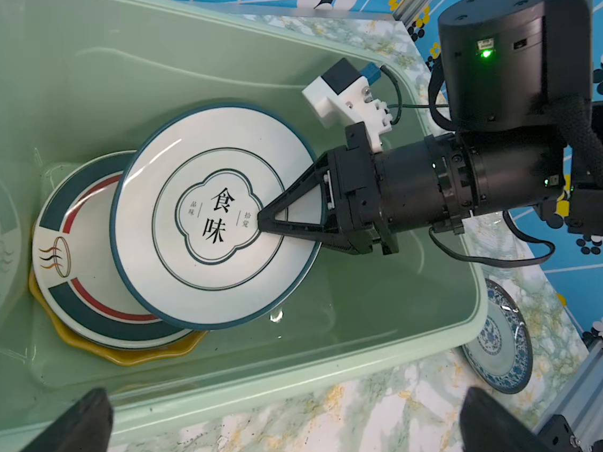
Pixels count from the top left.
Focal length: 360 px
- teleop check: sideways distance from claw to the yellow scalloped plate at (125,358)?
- 137 mm to the left.
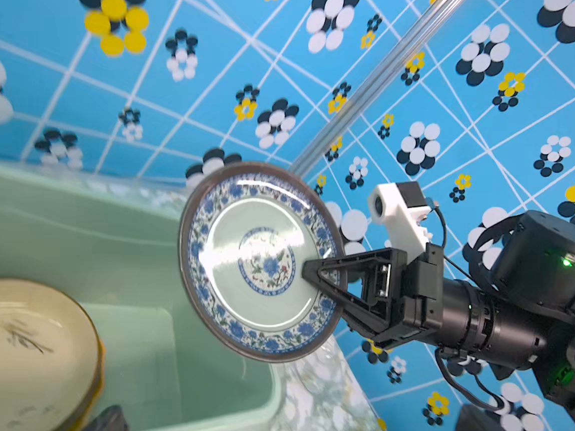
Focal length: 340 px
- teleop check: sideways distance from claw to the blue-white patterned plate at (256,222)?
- 23 mm to the left.
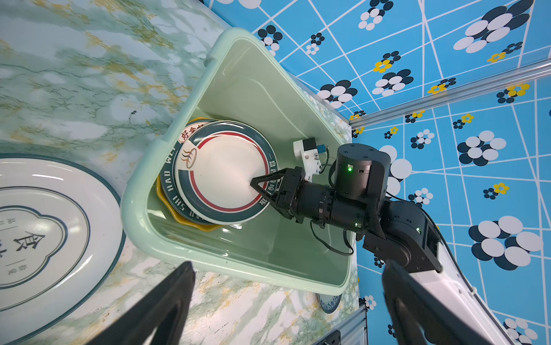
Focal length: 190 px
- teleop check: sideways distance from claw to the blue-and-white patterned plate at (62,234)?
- 272 mm to the left.
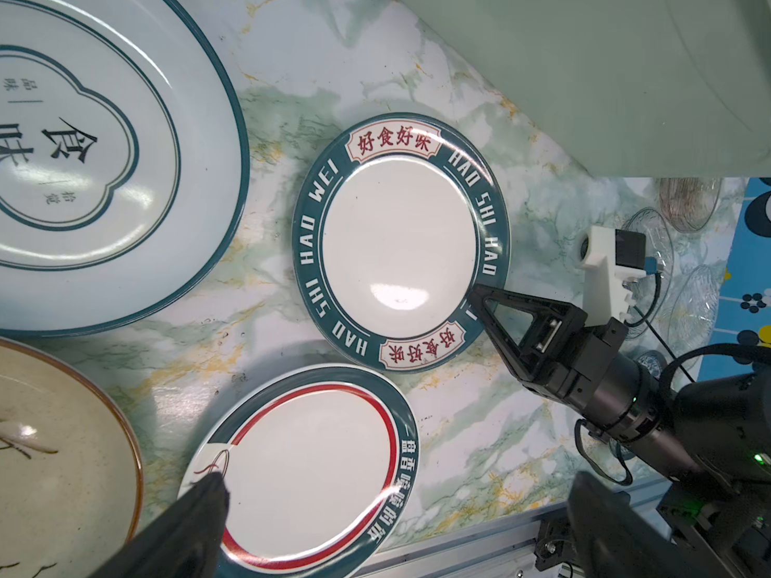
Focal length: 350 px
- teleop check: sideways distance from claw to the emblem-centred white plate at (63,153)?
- 168 mm to the left.
